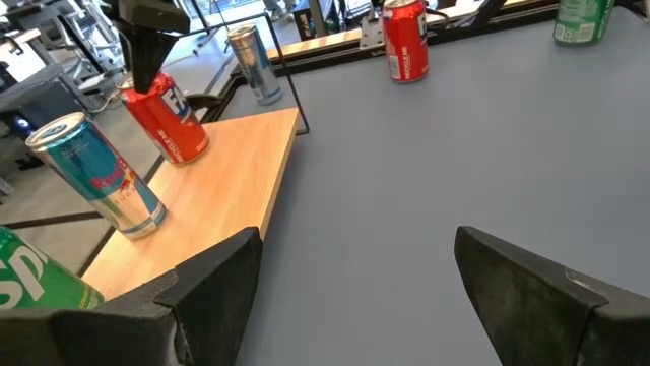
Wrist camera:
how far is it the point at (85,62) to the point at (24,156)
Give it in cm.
128.5 centimeters

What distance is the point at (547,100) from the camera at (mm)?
437 millimeters

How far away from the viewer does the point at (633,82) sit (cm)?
41.8 centimeters

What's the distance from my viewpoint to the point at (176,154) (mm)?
450 millimeters

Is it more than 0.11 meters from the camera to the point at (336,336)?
yes

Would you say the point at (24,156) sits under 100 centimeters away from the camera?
no

